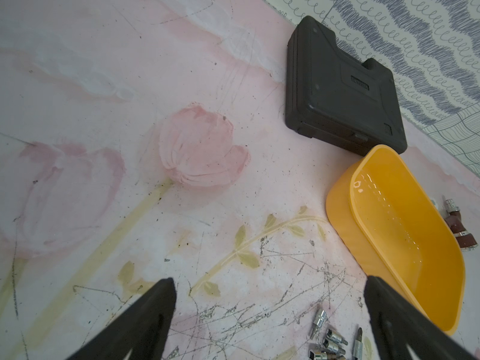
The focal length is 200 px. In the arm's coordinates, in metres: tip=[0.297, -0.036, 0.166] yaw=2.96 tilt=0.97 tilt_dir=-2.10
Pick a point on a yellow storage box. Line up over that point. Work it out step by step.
Yellow storage box: at (386, 220)
Spot straight below the gripper: (209, 280)
Gap right in the image ≈ 0.312 m
Gap up in the image ≈ 0.089 m
Image right, in the arm's axes = (cos(yaw), sin(yaw)) = (cos(2.96), sin(2.96)) = (-0.984, 0.181)
Image up, in the arm's axes = (-sin(yaw), cos(yaw)) = (-0.181, -0.984)
Move = gap right × image right + gap up × image up = 0.312 × (-0.984, 0.181) + 0.089 × (-0.181, -0.984) = (-0.323, -0.031) m
New position = tip + move = (0.297, -0.036) + (-0.323, -0.031) = (-0.026, -0.067) m
Length of the move = √((-0.323)² + (-0.031)²) = 0.324 m
Lined up to begin with (within 0.02 m)? 0.324 ≥ 0.02, so no
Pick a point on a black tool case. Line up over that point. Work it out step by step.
Black tool case: at (342, 106)
Spot straight below the gripper: (209, 280)
Gap right in the image ≈ 0.158 m
Gap up in the image ≈ 0.222 m
Image right, in the arm's axes = (cos(yaw), sin(yaw)) = (cos(2.96), sin(2.96)) = (-0.984, 0.181)
Image up, in the arm's axes = (-sin(yaw), cos(yaw)) = (-0.181, -0.984)
Move = gap right × image right + gap up × image up = 0.158 × (-0.984, 0.181) + 0.222 × (-0.181, -0.984) = (-0.196, -0.190) m
New position = tip + move = (0.297, -0.036) + (-0.196, -0.190) = (0.101, -0.226) m
Length of the move = √((-0.196)² + (-0.190)²) = 0.273 m
Lined up to begin with (within 0.02 m)? 0.273 ≥ 0.02, so no
